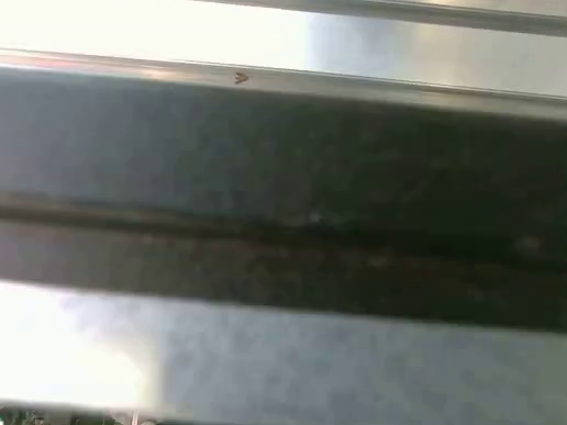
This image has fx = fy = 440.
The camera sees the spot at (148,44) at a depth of 204 mm.
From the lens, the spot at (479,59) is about 213 mm away.
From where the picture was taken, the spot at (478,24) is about 214 mm away.
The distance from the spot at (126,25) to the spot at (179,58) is 30 mm.
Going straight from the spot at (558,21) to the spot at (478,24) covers 39 mm.
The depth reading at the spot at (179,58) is 204 mm.
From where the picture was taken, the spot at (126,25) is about 204 mm away.
